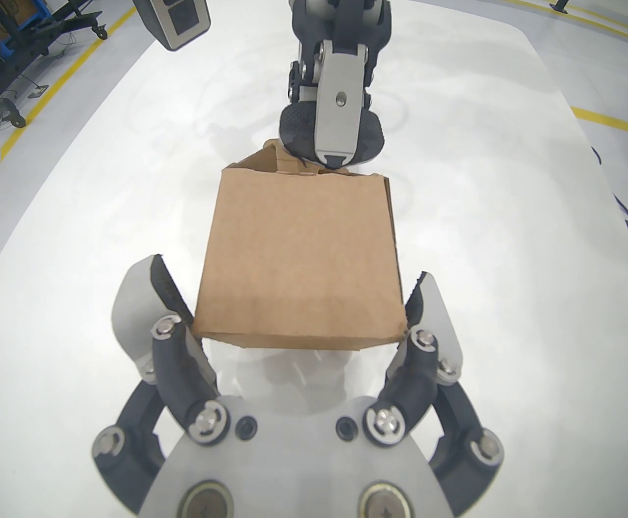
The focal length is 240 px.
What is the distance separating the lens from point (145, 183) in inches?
8.37

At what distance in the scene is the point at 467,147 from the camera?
0.24 metres

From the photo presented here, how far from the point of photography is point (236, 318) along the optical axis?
0.09 metres

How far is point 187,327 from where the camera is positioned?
0.282 ft

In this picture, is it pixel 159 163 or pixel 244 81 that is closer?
pixel 159 163

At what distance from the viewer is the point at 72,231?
0.19 m

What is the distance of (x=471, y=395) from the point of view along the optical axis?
0.483 feet

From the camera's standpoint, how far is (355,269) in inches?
3.79

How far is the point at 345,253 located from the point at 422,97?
0.937 ft

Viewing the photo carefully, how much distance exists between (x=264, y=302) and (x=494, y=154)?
292 mm

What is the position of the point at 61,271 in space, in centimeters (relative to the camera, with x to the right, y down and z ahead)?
(-19.3, 0.6, 17.8)

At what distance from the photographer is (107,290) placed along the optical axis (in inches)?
6.79

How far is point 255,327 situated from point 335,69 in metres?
0.12

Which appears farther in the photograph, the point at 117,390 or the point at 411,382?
the point at 117,390

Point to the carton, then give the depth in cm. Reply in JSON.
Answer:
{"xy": [299, 245], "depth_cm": 10.1}

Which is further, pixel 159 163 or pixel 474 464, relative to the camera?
pixel 159 163

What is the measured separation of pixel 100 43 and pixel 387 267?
105.00 inches

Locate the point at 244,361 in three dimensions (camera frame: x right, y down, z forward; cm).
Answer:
(-3.7, 6.5, 15.5)
